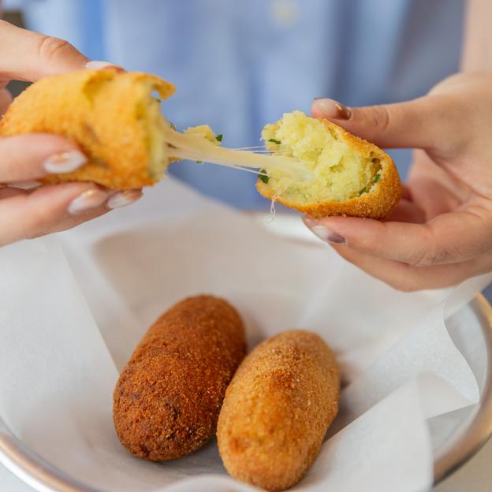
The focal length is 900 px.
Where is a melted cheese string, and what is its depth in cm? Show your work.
Location: (229, 155)
Opposite edges: (166, 141), (311, 174)
Size in pixels = √((311 − 166)² + (174 − 141)²) = 149 px
Real size ≈ 5.3 cm
Distance from the camera = focal length × real size / size in pixels = 900 × 5.3 / 149 = 32.0 cm
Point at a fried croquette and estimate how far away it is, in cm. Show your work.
Location: (179, 379)
Opposite edges: (138, 455), (220, 299)
Size in pixels = √((220 − 138)² + (455 − 299)²) = 176 px
Real size ≈ 6.5 cm
Distance from the camera = focal length × real size / size in pixels = 900 × 6.5 / 176 = 33.2 cm
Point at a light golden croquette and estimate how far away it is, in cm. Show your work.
Location: (278, 411)
Opposite edges: (250, 482), (310, 333)
Size in pixels = √((310 − 250)² + (482 − 333)²) = 161 px
Real size ≈ 5.5 cm
Distance from the camera = focal length × real size / size in pixels = 900 × 5.5 / 161 = 30.7 cm
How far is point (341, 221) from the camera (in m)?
0.328
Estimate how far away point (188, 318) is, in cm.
37.2
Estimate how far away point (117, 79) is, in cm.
29.0
